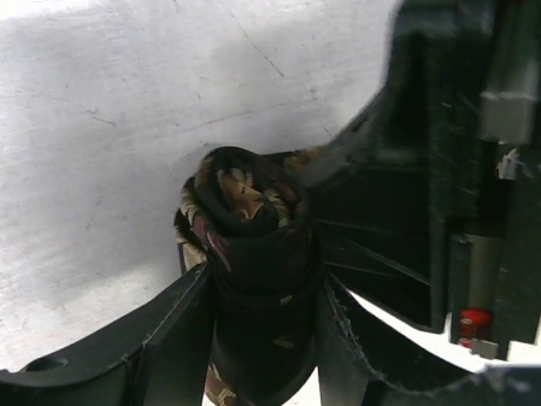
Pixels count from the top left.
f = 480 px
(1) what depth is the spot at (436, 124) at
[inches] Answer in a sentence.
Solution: It's roughly 3.6 inches from the lens.
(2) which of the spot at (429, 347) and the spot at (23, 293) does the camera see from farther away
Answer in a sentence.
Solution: The spot at (429, 347) is further away.
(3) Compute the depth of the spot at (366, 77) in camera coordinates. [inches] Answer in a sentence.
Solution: It's about 8.0 inches away.
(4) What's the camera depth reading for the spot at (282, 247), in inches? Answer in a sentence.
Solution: It's roughly 5.2 inches from the lens.
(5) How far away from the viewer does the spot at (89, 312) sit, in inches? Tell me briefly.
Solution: Somewhere near 7.0 inches.
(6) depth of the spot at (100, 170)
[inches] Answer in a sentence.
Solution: Its depth is about 6.6 inches.
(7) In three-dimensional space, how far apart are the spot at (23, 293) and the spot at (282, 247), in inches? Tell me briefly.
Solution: approx 3.9 inches
